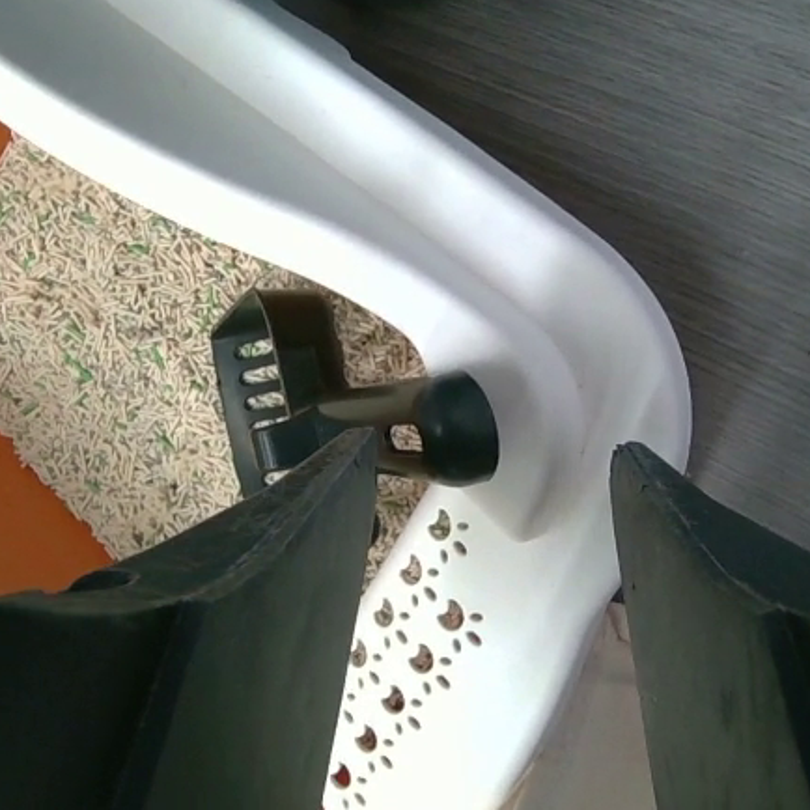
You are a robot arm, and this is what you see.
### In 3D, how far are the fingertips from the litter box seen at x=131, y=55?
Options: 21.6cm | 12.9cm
12.9cm

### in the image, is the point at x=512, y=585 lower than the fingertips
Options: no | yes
yes

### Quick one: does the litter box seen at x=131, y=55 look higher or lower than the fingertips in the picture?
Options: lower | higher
higher

